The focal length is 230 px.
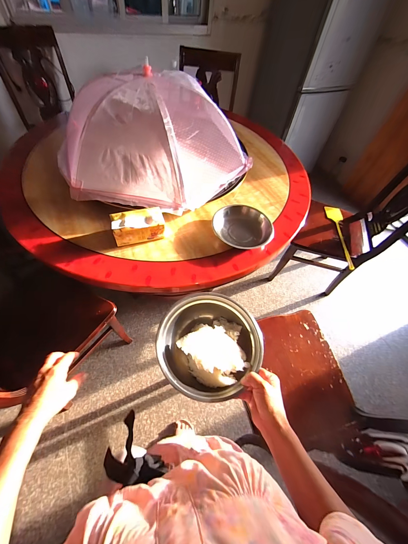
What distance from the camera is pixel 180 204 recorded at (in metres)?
0.800

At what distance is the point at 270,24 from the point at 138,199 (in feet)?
5.959

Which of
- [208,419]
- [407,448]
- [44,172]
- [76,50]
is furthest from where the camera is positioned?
[76,50]

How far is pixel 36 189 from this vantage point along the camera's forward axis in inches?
33.58

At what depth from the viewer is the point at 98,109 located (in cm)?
72.3

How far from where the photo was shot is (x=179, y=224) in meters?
0.824

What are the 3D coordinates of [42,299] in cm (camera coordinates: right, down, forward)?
(-67.7, 11.4, 97.4)

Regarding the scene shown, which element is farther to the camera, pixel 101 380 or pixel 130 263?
pixel 101 380

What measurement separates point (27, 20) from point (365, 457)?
2358mm

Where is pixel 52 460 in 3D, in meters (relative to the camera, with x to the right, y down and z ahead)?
(-0.660, 0.821, 1.013)

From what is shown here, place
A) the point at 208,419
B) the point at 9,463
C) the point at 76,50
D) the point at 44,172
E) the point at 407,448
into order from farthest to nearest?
the point at 76,50 → the point at 208,419 → the point at 44,172 → the point at 407,448 → the point at 9,463

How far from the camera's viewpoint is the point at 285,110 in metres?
1.782

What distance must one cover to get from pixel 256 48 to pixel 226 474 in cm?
243.5

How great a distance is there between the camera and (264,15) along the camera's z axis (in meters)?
1.583

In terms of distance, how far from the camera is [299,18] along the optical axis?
4.798 feet

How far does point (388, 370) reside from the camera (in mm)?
1316

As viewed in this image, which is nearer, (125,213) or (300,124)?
(125,213)

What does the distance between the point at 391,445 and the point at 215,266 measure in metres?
0.621

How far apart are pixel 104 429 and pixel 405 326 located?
187.8 cm

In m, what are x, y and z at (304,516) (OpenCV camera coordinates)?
(0.139, 0.338, 0.322)

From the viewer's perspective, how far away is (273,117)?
6.252 feet

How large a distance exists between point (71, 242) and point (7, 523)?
0.633 m

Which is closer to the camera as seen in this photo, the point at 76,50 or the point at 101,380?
the point at 101,380
